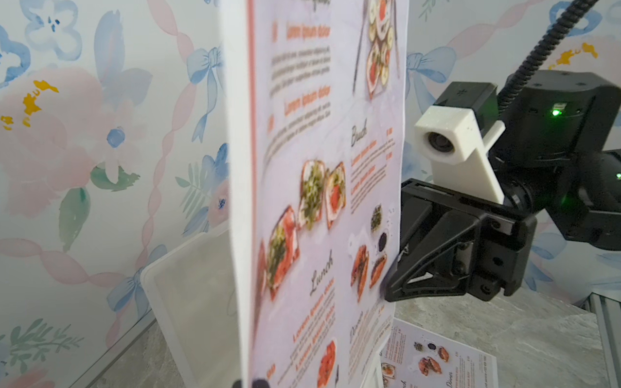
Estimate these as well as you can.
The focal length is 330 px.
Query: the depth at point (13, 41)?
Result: roughly 0.305 metres
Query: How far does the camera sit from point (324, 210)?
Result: roughly 0.133 metres
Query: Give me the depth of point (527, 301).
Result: roughly 0.753 metres
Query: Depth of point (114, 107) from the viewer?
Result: roughly 0.436 metres
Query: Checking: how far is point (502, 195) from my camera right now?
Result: roughly 0.278 metres
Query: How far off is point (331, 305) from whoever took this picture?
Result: roughly 0.154 metres
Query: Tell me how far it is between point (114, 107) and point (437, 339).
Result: roughly 0.664 metres
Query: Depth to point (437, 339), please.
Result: roughly 0.641 metres
